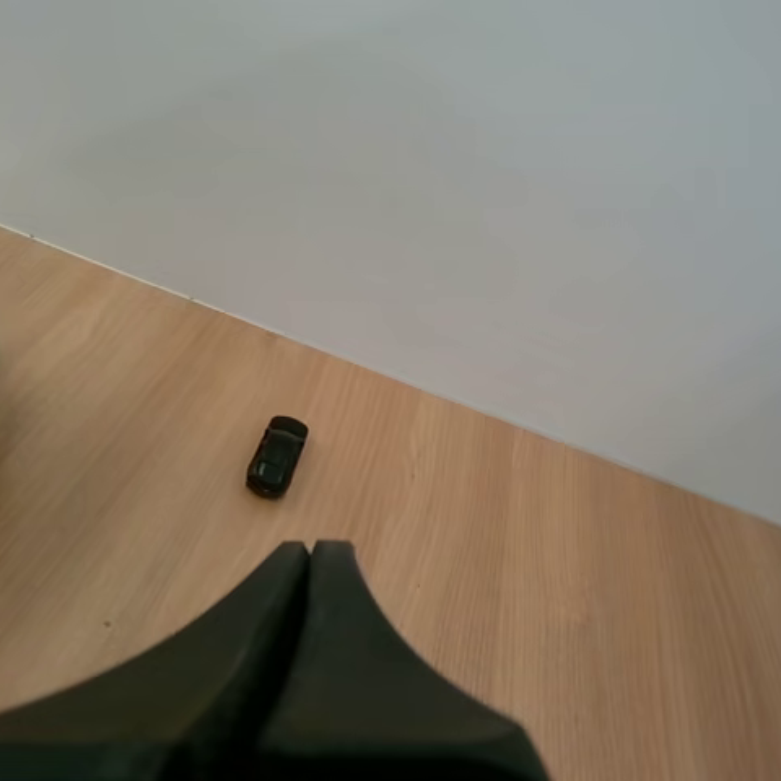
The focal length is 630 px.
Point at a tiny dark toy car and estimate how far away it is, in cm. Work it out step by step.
Location: (279, 458)
Opposite edges: (257, 450), (297, 465)
Apparent size = √((297 − 257)² + (465 − 450)²) = 43 px
True size ≈ 2.7 cm
Depth = focal length × true size / apparent size = 630 × 2.7 / 43 = 39.6 cm
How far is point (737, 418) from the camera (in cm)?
48.5
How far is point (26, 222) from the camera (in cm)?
50.4
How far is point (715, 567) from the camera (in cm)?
48.1
